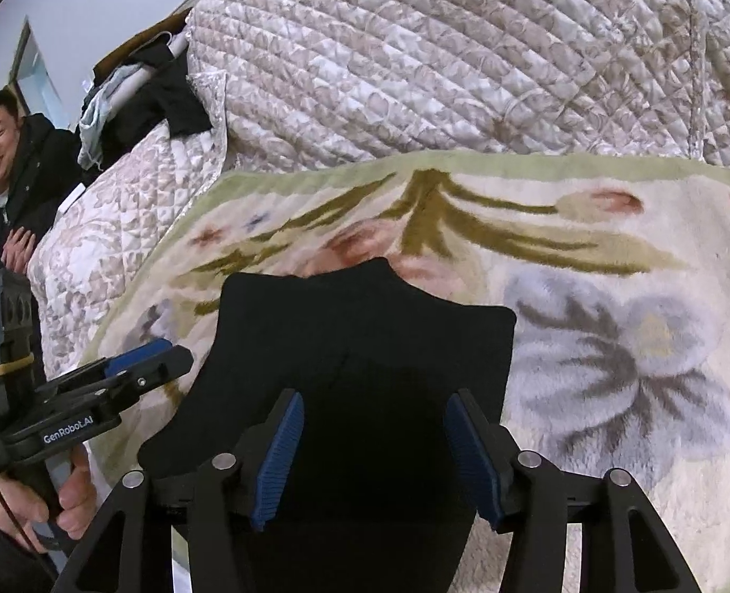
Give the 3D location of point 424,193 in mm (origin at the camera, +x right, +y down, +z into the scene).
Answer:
(60, -107, 321)

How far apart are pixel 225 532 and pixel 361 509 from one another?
3.68 inches

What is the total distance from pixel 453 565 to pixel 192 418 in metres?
0.17

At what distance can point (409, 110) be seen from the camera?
0.39 m

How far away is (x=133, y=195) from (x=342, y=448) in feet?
1.65

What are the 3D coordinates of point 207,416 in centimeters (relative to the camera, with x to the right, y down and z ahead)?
(-9.8, 7.3, 17.5)

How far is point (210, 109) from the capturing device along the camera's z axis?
47.4cm

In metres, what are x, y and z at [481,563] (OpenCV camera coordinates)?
(0.051, 0.118, 0.101)

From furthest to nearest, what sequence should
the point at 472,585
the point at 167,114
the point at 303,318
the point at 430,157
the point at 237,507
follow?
the point at 167,114, the point at 430,157, the point at 303,318, the point at 472,585, the point at 237,507

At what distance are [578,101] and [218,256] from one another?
0.49 metres

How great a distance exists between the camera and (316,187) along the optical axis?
43.1 centimetres

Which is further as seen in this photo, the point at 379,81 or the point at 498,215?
the point at 379,81

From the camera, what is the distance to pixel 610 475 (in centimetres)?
5.7

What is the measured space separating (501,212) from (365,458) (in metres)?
0.24

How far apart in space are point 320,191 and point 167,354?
0.31 metres

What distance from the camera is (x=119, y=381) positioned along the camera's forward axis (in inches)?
5.26

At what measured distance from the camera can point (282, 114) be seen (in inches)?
18.03

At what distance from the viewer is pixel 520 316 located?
191mm

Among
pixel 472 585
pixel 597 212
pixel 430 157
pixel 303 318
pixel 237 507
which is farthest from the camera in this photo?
pixel 430 157

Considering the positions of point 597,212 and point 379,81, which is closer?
point 597,212

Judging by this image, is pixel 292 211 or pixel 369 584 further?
pixel 292 211

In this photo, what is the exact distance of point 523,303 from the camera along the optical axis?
198mm

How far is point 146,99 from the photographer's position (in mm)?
432
